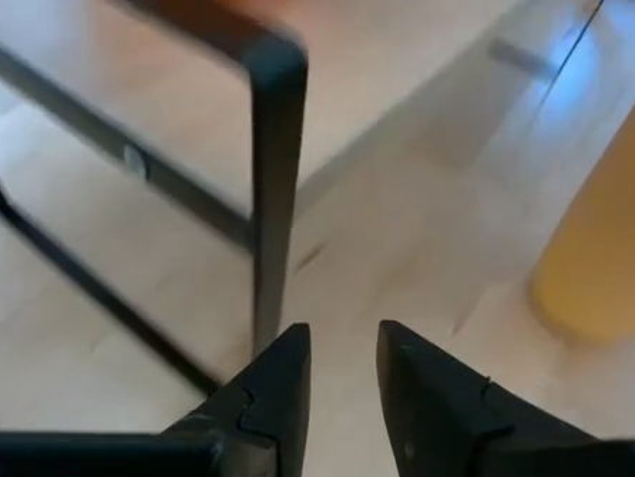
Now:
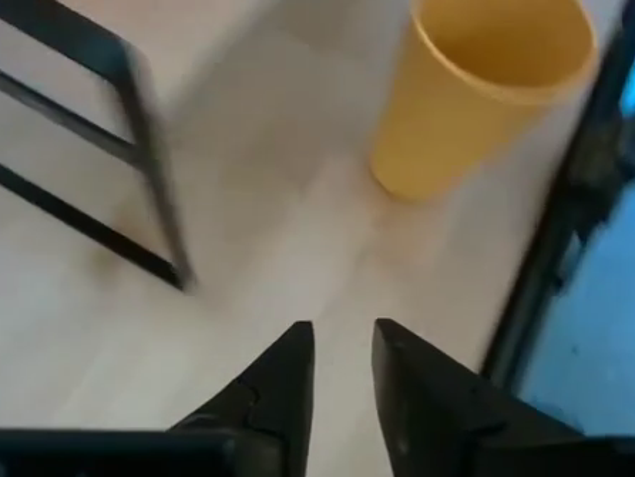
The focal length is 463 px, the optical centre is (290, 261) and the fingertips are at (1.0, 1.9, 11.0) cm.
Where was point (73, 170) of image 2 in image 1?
[180, 283]
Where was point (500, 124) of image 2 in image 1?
out of view
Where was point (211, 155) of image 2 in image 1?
[344, 274]
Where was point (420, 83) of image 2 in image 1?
out of view
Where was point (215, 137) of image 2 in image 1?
[348, 254]
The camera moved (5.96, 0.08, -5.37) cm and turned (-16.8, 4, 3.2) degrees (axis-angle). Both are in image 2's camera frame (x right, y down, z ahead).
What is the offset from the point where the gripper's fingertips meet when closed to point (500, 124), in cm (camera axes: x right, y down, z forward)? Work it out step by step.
Match in image 1: out of view, so can't triangulate
Depth by eye ~ 20.6 cm
Right of the camera = (x - centre x) * depth / focal length = (500 - 290) * 20.6 / 463 = 9.3 cm
Down from the camera = (y - centre y) * depth / focal length = (124 - 261) * 20.6 / 463 = -6.1 cm
Offset = (right, down, depth) - fingertips = (9.3, -6.1, 20.6) - (1.0, 1.9, 11.0) = (8.3, -8.0, 9.6) cm
Between the fingers? no
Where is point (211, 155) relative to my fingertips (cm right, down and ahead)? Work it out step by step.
Match in image 1: (344, 274)
Lens distortion: small
Corrected for the turn = (344, 274) rotated by (16.8, -4, -3.2) degrees = (309, 133)
Shift in x = 309 - 211 = 98 px
Pixels from centre = 309 - 290 = 19 px
Depth = (focal length * move right - pixels from centre * move ahead) / shift = (463 * 5.96 - 19 * (-5.37)) / 98 = (2759.48 - (-102.03)) / 98 = 2861.51 / 98 = 29.2 cm
Right of the camera = (x - centre x) * depth / focal length = (211 - 290) * 29.2 / 463 = -5.0 cm
Down from the camera = (y - centre y) * depth / focal length = (155 - 261) * 29.2 / 463 = -6.7 cm
Offset = (right, down, depth) - fingertips = (-5.0, -6.7, 29.2) - (1.0, 1.9, 11.0) = (-6.0, -8.6, 18.2) cm
Between the fingers? no
